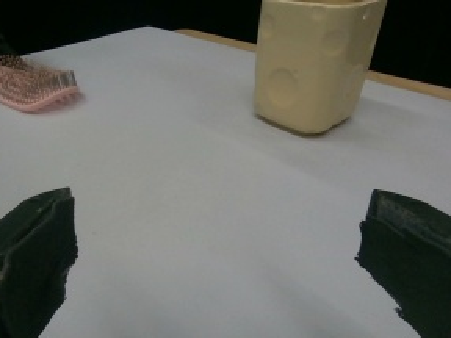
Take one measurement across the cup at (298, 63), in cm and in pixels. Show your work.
Actual size: about 9.5 cm
Opposite edges: (257, 61), (367, 68)
Size in pixels = sqrt((367 - 257)^2 + (68 - 61)^2) = 110 px
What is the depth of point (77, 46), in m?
0.591
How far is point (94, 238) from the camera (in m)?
0.220
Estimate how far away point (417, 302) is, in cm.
7.4
